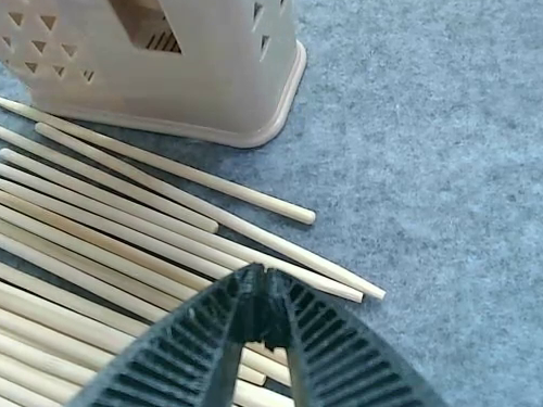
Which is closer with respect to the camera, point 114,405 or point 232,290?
point 114,405

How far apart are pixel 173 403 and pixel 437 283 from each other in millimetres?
129

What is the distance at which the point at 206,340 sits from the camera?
3.93 inches

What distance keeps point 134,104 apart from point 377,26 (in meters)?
0.132

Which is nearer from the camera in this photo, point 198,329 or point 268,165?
point 198,329

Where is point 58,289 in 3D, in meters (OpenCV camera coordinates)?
(-0.087, 0.035, 0.207)

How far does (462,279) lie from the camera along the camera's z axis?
0.603 ft

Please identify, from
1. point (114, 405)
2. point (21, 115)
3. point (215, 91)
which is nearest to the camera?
point (114, 405)

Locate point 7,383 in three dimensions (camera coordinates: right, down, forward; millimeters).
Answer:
(-97, 66, 188)

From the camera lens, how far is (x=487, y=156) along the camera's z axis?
0.207 metres

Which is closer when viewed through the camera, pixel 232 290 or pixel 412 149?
pixel 232 290

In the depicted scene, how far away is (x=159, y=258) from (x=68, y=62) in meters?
0.093

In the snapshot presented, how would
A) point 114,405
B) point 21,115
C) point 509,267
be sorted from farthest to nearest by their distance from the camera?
point 21,115 → point 509,267 → point 114,405

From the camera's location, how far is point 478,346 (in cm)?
17.2

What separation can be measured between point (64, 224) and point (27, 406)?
7.4cm

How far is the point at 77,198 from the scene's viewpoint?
0.227m

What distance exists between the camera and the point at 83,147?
0.789 ft

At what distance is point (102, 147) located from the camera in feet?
0.791

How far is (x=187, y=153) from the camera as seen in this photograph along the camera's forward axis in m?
0.235

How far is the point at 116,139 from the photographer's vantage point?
245 millimetres

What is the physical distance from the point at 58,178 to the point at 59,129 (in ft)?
0.098

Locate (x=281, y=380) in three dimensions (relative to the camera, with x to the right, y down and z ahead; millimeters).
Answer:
(4, 62, 176)

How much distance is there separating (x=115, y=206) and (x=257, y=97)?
0.263 ft
